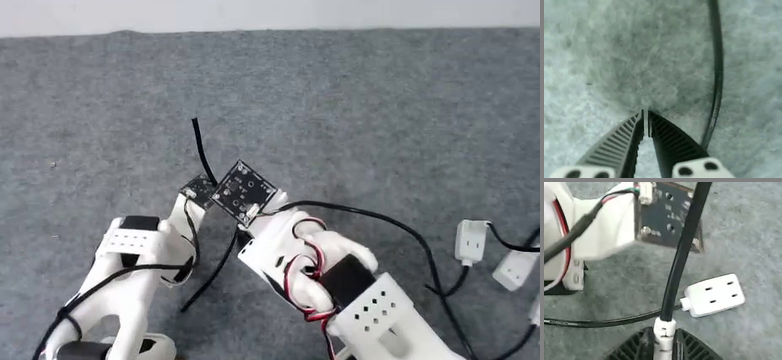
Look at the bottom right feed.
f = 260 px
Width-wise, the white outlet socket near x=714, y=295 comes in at 3.1 cm.
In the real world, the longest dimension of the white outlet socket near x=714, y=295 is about 5.7 cm.
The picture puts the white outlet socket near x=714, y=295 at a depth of 22.9 cm.
